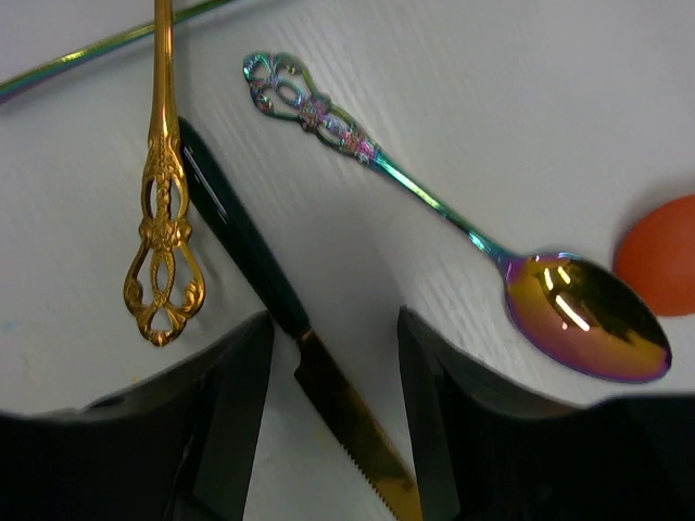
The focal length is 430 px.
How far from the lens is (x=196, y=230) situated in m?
0.147

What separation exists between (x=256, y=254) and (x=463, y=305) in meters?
0.073

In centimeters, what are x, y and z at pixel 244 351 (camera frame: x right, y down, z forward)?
(-2.6, 2.2, 10.6)

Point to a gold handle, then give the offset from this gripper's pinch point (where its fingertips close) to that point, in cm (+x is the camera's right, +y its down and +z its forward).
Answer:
(163,217), offset (-5.2, -3.3, -1.7)

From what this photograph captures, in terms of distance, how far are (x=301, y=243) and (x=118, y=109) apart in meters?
0.076

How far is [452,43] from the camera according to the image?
0.139m

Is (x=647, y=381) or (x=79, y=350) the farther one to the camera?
(x=79, y=350)

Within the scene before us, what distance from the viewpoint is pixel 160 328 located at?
150 millimetres

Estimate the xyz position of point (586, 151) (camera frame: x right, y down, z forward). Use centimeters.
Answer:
(8.0, -3.8, 14.3)

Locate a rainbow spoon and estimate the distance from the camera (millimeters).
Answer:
(494, 255), 146 millimeters

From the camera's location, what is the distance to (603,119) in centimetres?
14.1

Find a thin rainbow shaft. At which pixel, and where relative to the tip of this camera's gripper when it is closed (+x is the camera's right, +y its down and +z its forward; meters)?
[98, 49], offset (-0.077, -0.089, -0.010)

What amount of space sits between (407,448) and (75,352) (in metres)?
0.125

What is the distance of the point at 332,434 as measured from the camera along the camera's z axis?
0.511 feet

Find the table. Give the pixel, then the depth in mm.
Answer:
(565,98), 141 mm

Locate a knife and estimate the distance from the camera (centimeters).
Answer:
(261,271), 14.2 centimeters

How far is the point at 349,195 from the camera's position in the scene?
0.478 ft

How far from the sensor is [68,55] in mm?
139

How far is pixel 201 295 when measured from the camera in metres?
0.133

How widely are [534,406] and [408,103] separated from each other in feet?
0.351
